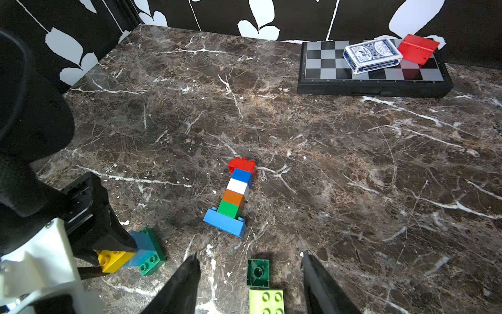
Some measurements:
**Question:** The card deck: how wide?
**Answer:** 6.9 centimeters

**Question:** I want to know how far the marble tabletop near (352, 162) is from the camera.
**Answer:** 32.2 centimeters

